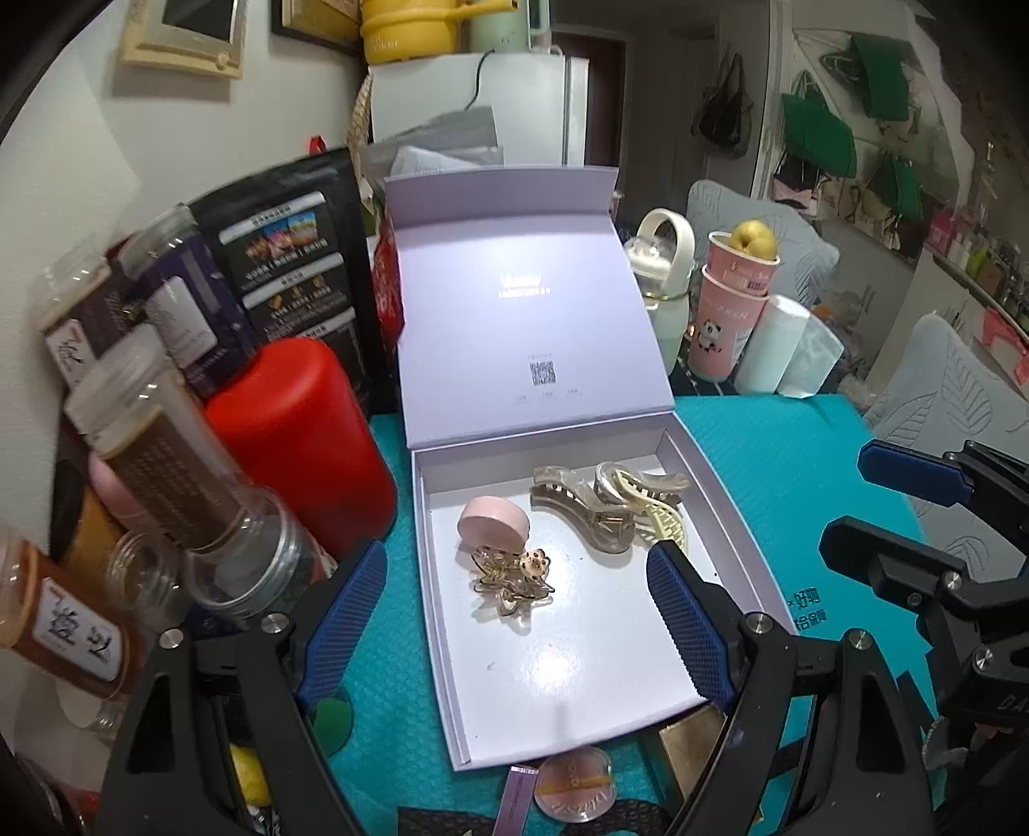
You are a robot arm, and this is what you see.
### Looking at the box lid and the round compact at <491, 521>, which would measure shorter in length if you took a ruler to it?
The round compact.

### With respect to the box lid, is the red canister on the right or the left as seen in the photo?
Left.

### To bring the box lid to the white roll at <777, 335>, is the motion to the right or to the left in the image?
Right.

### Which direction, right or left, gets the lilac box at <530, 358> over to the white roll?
Right.

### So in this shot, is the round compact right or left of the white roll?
Left.

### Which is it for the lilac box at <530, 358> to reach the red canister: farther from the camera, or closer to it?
Closer.

